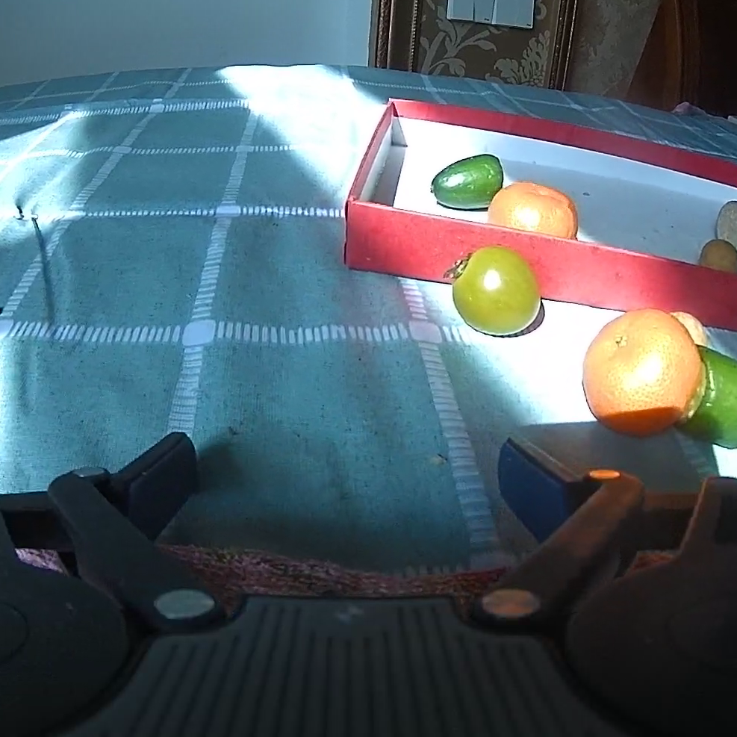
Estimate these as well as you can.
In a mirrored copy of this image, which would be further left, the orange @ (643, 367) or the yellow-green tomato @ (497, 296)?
The orange
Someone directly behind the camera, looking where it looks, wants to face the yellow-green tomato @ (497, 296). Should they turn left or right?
Right
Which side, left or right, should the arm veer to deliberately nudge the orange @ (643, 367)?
Right
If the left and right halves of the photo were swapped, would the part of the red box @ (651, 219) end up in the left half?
Yes
